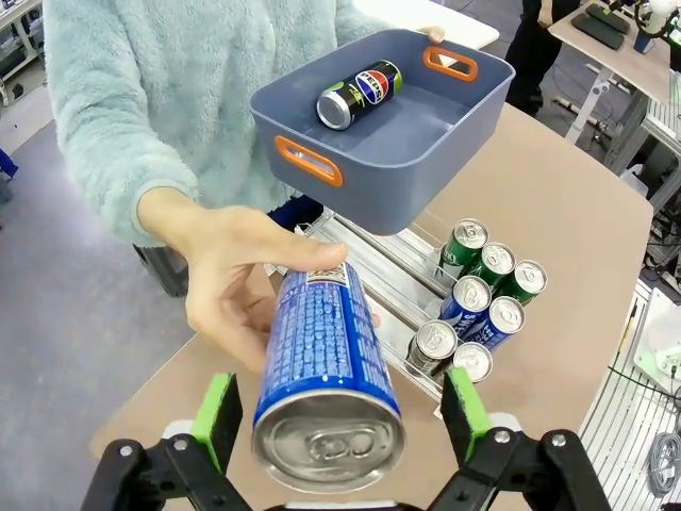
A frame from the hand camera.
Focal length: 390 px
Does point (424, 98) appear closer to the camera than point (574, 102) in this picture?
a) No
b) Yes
b)
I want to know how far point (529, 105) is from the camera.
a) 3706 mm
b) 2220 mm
b)
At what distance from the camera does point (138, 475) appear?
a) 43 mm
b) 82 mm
b)
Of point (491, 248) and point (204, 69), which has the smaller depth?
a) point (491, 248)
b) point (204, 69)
b)
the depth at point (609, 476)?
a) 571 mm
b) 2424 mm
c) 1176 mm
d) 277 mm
a)
